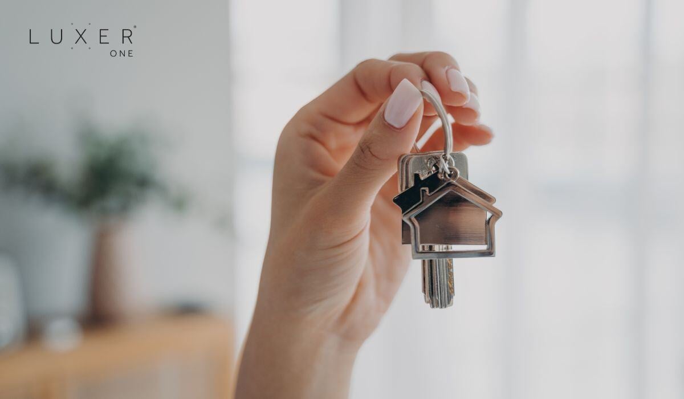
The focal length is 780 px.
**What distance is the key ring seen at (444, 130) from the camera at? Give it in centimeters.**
Estimated at 29.4 cm.

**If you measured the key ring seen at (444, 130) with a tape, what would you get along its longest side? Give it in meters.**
That's around 0.031 m.

